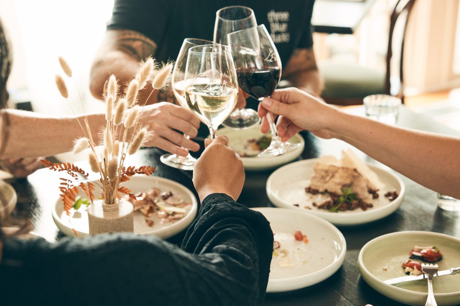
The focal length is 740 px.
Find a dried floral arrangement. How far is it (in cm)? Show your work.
Location: (110, 137)
Opposite edges: (76, 233), (149, 58)
Size in pixels = √((149 − 76)² + (233 − 58)²) = 190 px
True size ≈ 27.3 cm
Depth = focal length × true size ÷ size in pixels = 740 × 27.3 ÷ 190 = 106.3 cm
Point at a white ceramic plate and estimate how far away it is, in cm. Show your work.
Location: (138, 218)
Opposite edges: (53, 218), (197, 203)
Size in pixels = √((197 − 53)² + (218 − 203)²) = 145 px
True size ≈ 24.7 cm
Depth = focal length × true size ÷ size in pixels = 740 × 24.7 ÷ 145 = 126.1 cm
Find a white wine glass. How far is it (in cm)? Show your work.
Location: (181, 100)
Opposite edges: (177, 167), (186, 38)
Size in pixels = √((186 − 177)² + (167 − 38)²) = 129 px
True size ≈ 23.1 cm
Depth = focal length × true size ÷ size in pixels = 740 × 23.1 ÷ 129 = 132.5 cm
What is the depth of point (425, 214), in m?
1.286
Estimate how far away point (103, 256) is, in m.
0.838
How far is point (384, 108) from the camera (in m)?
1.680
